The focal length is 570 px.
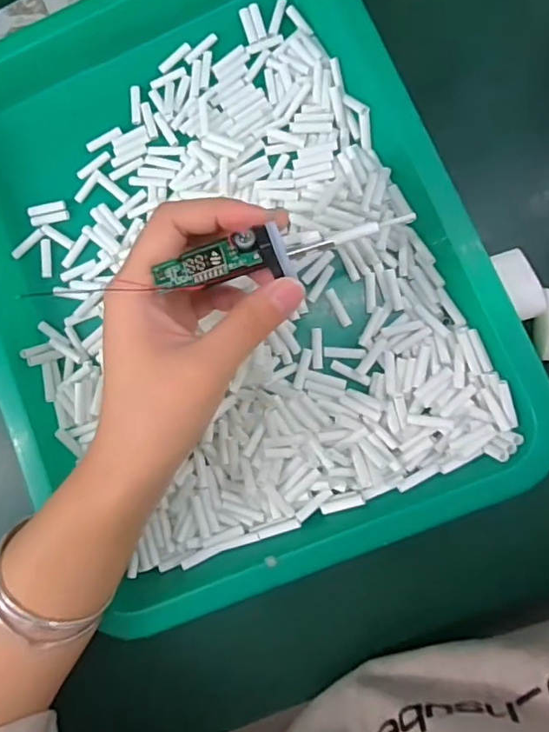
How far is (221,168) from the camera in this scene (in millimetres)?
308

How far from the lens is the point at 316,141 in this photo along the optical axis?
1.014 feet

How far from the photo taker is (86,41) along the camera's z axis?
1.061ft

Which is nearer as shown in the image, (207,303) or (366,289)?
(207,303)

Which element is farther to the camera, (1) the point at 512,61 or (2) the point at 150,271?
(1) the point at 512,61

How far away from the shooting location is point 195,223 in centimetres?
21.3

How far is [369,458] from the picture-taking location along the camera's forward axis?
30.7 cm

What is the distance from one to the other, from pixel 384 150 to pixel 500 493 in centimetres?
18.3

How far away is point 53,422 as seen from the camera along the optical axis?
31.0 centimetres

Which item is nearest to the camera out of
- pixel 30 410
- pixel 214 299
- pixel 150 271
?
pixel 150 271

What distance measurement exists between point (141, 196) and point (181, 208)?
0.118 metres

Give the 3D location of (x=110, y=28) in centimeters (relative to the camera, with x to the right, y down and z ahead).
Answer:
(-10.4, -21.5, 32.4)

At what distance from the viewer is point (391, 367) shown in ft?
1.008

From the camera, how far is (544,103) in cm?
31.1

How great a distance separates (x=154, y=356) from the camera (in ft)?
0.705

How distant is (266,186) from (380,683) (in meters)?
0.256

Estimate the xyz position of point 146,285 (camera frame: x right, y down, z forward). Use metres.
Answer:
(-0.051, -0.034, 0.214)

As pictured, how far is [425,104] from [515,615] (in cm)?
27.3

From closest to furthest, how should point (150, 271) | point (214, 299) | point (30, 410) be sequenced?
point (150, 271) < point (214, 299) < point (30, 410)

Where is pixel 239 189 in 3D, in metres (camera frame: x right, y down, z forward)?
(-0.021, -0.103, 0.308)

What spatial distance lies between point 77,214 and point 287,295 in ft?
0.558

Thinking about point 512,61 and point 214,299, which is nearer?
point 214,299

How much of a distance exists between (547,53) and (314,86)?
0.129 meters
